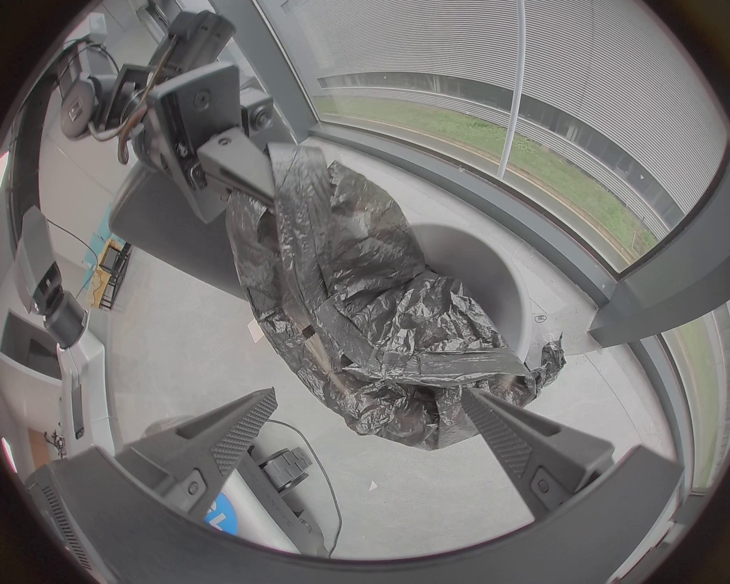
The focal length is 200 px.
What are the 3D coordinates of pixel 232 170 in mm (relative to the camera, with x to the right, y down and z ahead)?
(-66, -61, 77)

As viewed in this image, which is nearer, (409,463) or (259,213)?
(259,213)

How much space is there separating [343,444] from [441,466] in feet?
0.700

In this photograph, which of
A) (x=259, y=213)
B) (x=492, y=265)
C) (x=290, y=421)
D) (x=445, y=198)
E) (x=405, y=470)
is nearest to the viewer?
(x=259, y=213)

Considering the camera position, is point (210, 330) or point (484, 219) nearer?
point (484, 219)

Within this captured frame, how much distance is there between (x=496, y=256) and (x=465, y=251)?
0.044m

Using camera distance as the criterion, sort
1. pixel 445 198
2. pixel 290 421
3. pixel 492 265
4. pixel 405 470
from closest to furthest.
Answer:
pixel 492 265 → pixel 405 470 → pixel 290 421 → pixel 445 198

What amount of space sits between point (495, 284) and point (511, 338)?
69mm

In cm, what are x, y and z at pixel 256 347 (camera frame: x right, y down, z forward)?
(-31.4, 15.6, 51.8)

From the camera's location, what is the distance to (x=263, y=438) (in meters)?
0.411

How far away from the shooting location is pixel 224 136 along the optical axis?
0.255 feet

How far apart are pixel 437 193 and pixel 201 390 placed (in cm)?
101.9

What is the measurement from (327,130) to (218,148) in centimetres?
103.8

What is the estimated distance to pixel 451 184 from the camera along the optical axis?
0.496 metres

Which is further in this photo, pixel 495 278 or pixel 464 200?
pixel 464 200

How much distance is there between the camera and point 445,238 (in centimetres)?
23.9

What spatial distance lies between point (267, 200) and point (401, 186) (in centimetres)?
60.8

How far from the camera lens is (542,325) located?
0.958 ft

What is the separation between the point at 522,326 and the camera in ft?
0.531

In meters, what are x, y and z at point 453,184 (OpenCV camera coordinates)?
(0.251, -0.308, 0.489)

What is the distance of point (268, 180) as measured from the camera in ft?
0.268

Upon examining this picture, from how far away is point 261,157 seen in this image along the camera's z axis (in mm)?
83

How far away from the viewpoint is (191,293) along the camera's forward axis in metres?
0.717
